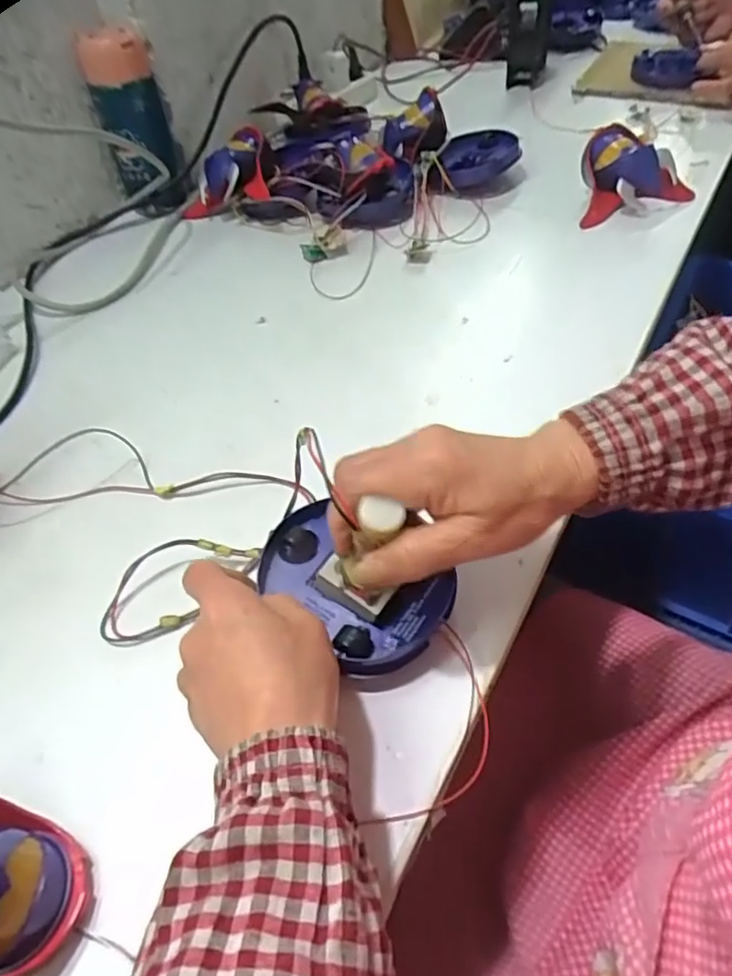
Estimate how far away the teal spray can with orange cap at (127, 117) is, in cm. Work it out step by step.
Opposite edges: (104, 27), (159, 212)
Actual span ≈ 21.0 cm
Span in pixels = √((159 - 104)² + (212 - 27)²) = 193 px
Focal length ≈ 630 px
Depth = focal length × actual span / span in pixels = 630 × 21.0 / 193 = 68.5 cm
